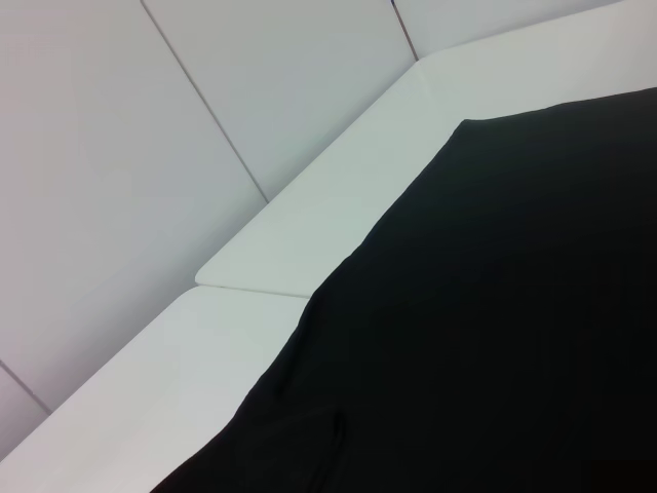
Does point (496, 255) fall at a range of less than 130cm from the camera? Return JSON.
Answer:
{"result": true}
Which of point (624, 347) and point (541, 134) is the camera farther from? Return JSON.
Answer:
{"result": "point (541, 134)"}
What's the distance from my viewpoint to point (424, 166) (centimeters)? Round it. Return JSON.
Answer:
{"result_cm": 71}
